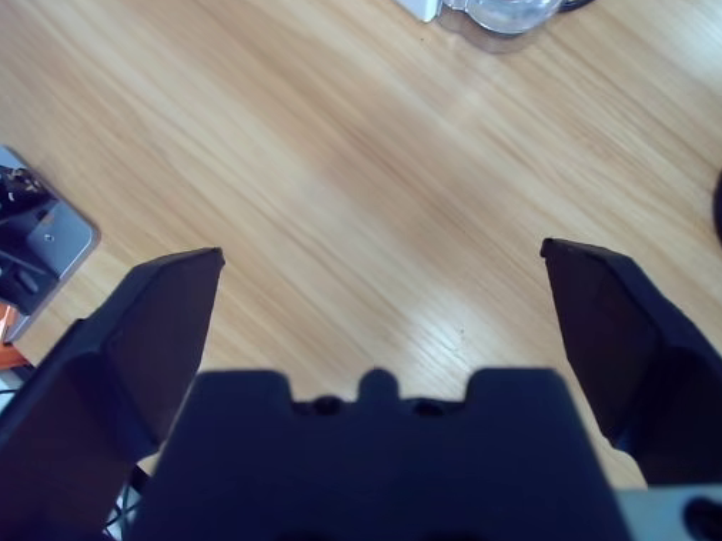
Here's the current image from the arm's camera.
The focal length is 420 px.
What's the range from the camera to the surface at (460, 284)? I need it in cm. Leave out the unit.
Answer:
29.8
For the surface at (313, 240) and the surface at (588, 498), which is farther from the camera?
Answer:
surface at (313, 240)
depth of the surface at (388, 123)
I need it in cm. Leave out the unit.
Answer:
30.6
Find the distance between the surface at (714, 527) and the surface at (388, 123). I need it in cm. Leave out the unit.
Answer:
29.5
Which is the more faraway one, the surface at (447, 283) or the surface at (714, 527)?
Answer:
surface at (447, 283)
